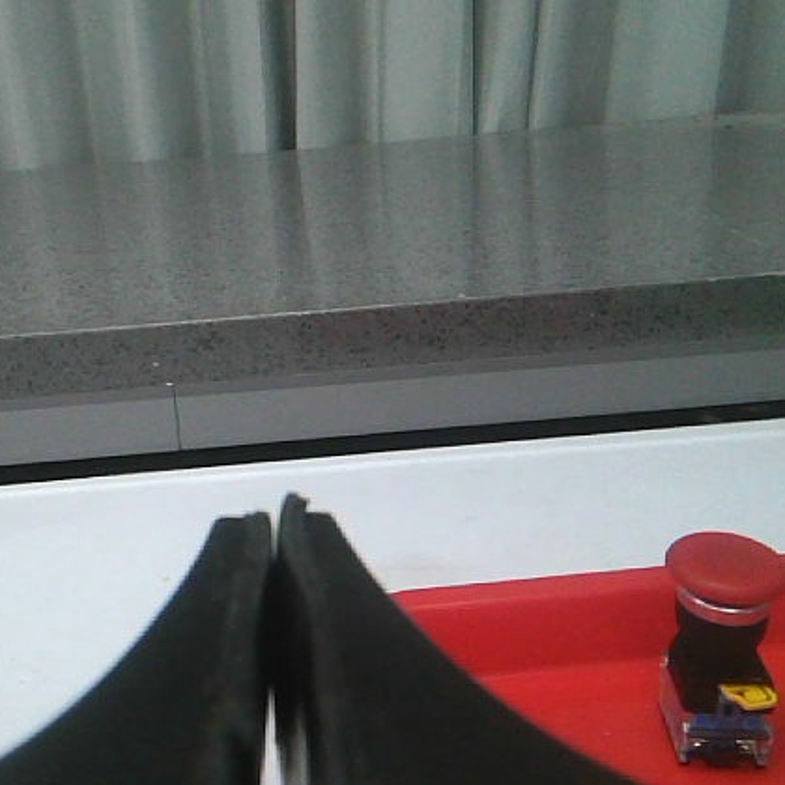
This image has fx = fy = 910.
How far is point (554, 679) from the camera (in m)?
0.379
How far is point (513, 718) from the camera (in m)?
0.073
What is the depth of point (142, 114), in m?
1.044
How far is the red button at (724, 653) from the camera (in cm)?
32.5
